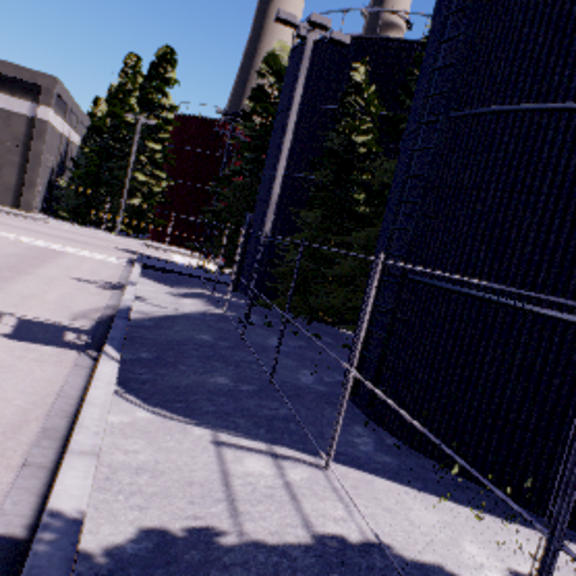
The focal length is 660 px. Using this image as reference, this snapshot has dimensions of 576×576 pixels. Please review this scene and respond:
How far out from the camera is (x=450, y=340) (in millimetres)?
11089

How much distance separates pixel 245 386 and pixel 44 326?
200 inches

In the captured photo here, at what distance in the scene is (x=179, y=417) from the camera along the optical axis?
11.3m

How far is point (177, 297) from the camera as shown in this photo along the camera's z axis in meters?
28.9

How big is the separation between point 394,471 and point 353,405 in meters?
4.11

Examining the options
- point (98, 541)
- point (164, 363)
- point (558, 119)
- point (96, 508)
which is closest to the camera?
point (98, 541)

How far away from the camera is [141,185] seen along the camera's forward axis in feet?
204

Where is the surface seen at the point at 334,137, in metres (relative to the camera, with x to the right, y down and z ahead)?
(1.99, -5.73, 26.49)

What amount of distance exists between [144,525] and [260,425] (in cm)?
397

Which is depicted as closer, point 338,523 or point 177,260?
point 338,523

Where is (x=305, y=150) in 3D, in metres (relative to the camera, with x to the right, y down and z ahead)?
(1.01, -6.05, 30.71)

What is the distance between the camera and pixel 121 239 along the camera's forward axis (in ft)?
192

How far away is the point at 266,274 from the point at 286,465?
74.5 feet

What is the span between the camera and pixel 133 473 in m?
8.69

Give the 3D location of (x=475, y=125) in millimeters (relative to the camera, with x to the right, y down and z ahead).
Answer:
(3359, -2842, 11650)

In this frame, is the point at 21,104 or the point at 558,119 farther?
the point at 21,104

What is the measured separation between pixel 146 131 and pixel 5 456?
5711 centimetres

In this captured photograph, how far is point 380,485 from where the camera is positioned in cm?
909

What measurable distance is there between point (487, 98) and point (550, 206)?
2651 mm

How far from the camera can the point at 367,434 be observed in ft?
38.8

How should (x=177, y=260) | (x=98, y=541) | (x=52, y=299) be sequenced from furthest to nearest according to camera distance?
(x=177, y=260)
(x=52, y=299)
(x=98, y=541)

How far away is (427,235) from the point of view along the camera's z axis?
40.6ft

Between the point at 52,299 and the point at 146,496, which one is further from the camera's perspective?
the point at 52,299
